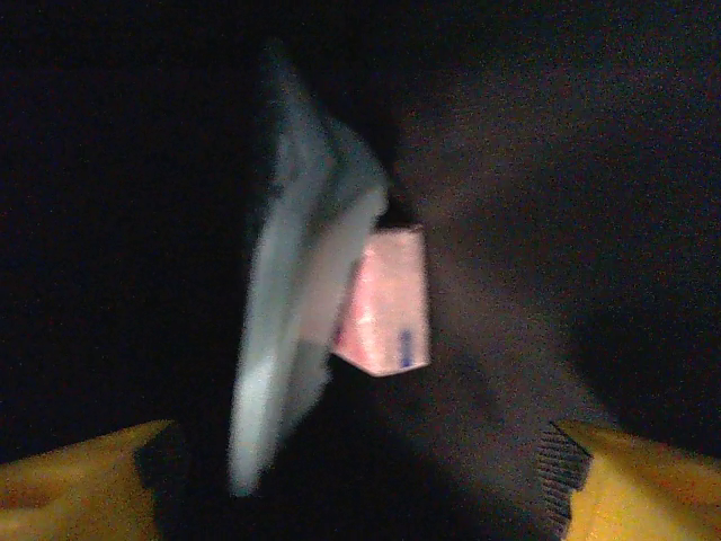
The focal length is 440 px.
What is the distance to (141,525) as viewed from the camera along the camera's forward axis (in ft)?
0.256

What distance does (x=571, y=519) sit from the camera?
0.270ft

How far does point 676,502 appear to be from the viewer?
0.060 m

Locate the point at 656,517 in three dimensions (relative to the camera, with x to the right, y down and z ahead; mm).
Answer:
(40, 33, 59)

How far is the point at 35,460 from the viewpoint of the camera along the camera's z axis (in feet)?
0.238

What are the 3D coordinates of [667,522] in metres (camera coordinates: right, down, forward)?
(0.040, 0.032, 0.057)

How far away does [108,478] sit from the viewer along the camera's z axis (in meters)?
0.069

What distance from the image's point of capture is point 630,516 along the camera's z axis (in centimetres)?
6.5

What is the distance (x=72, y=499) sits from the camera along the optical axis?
6.2 centimetres

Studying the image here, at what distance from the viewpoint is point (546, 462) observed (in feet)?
0.303
